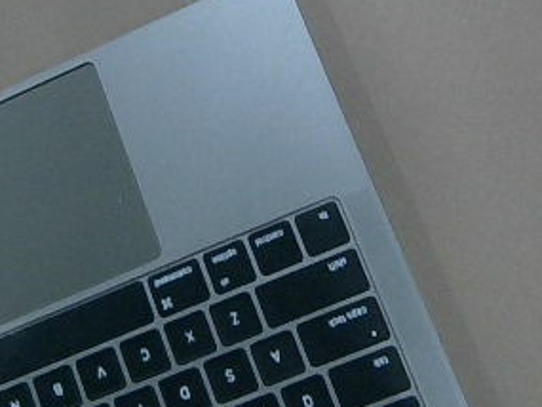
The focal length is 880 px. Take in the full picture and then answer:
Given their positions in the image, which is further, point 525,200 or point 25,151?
point 25,151

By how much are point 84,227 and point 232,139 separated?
69mm

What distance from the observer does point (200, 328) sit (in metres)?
0.34

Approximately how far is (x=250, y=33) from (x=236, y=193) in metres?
0.06

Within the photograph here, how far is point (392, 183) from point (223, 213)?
0.07 metres

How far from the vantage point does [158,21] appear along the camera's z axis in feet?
1.14

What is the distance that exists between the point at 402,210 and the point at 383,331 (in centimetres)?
4.6

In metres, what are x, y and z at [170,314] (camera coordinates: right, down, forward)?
(-0.039, 0.042, 0.339)

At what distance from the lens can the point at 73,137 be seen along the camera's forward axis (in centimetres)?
35.1

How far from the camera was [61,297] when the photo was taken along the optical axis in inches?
13.69

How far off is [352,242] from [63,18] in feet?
0.50

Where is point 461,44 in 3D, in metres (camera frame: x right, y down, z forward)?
(0.072, -0.061, 0.334)

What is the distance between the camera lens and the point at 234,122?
0.34 metres

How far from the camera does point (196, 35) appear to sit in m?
0.34

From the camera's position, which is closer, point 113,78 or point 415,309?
point 415,309

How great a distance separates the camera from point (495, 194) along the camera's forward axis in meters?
0.33

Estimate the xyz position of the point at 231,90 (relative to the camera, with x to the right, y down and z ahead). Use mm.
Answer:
(-16, -44, 340)

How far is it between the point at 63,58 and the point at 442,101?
15.6 centimetres

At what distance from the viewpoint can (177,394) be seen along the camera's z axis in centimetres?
33.7

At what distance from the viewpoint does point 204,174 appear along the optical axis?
0.34 metres
